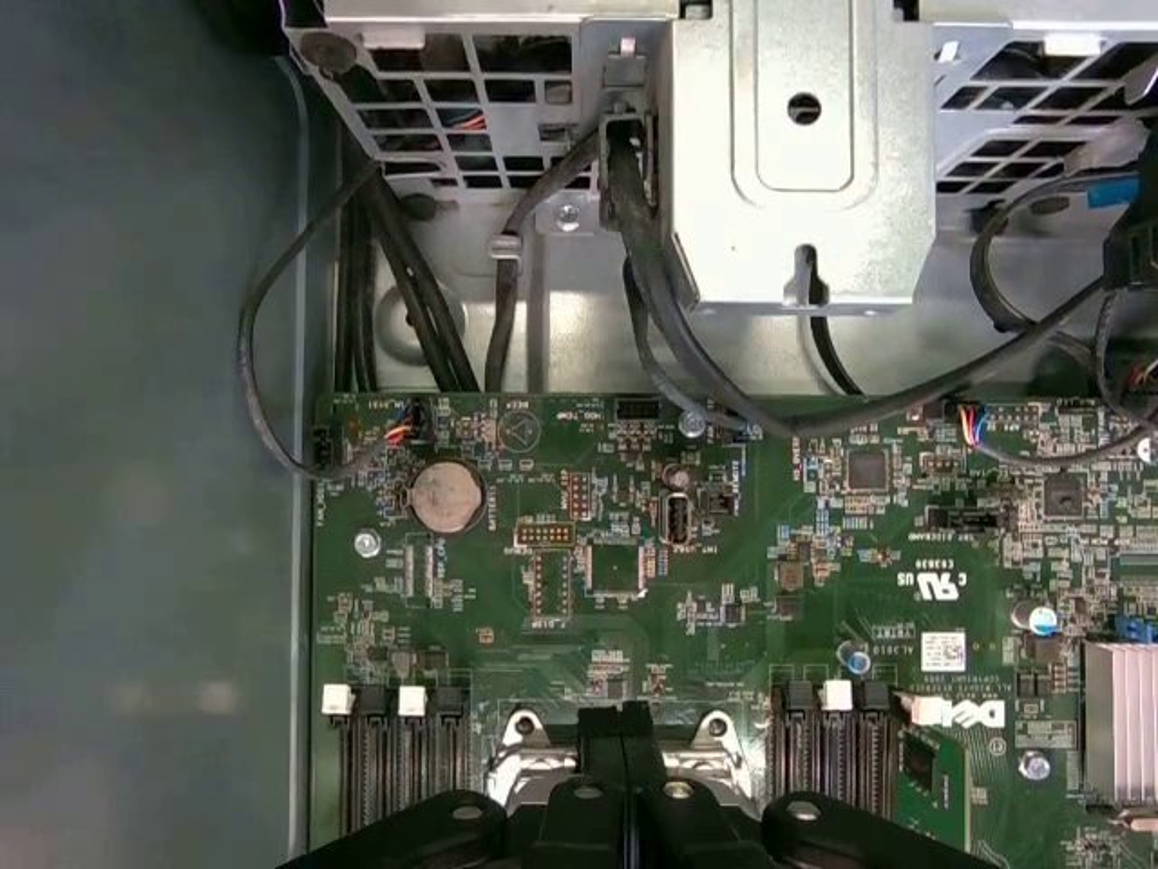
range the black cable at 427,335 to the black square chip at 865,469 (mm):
137
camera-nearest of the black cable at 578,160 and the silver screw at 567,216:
black cable
